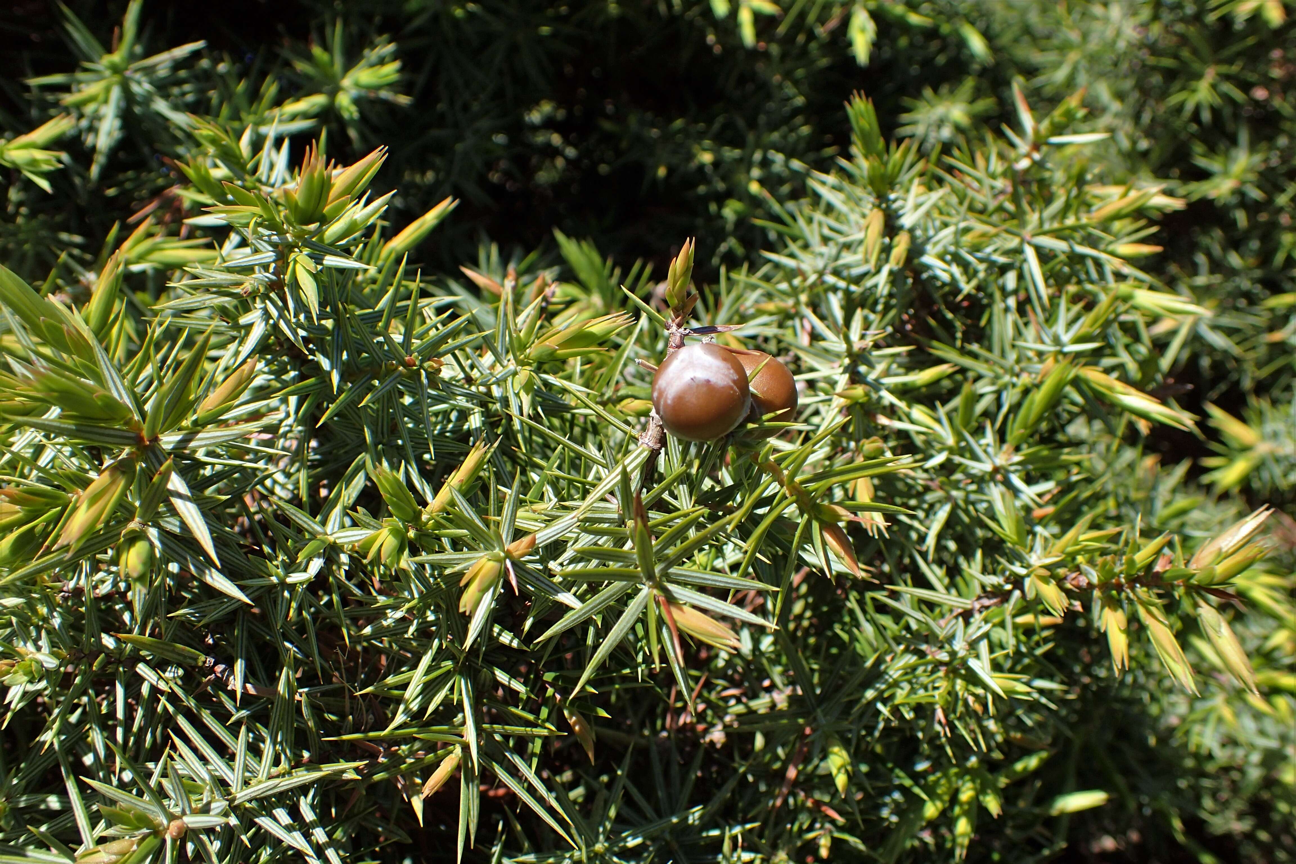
The ripe juniper cone at (x=700, y=393) is at a depth of 4.3 inches.
Pixel (x=110, y=659) is at a depth of 5.3 inches.
Pixel (x=422, y=586) is at a depth of 5.0 inches.
Pixel (x=142, y=677) is at a depth of 5.5 inches.
Pixel (x=692, y=589) is at a depth of 4.7 inches.
